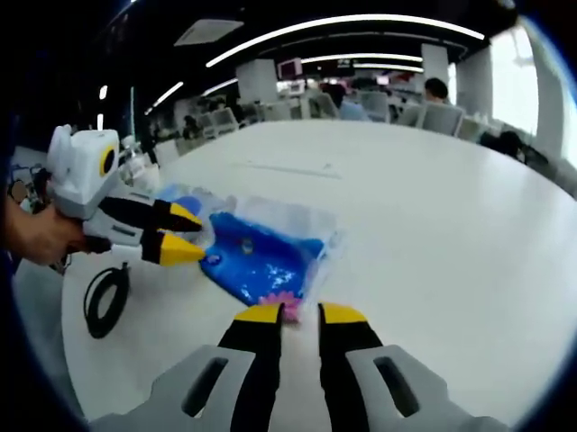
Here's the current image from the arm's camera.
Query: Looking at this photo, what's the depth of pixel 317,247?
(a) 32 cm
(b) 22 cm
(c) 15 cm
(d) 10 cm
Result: (c) 15 cm
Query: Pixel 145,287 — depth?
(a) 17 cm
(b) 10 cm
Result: (a) 17 cm
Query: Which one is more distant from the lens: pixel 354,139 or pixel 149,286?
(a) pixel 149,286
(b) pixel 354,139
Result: (b) pixel 354,139
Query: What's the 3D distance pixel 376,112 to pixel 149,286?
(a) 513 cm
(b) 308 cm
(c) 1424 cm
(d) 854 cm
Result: (b) 308 cm
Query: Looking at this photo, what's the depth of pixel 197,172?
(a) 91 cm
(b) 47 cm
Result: (b) 47 cm
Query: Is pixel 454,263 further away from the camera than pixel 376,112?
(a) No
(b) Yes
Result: (a) No
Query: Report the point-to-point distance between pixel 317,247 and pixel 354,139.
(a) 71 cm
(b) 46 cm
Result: (b) 46 cm
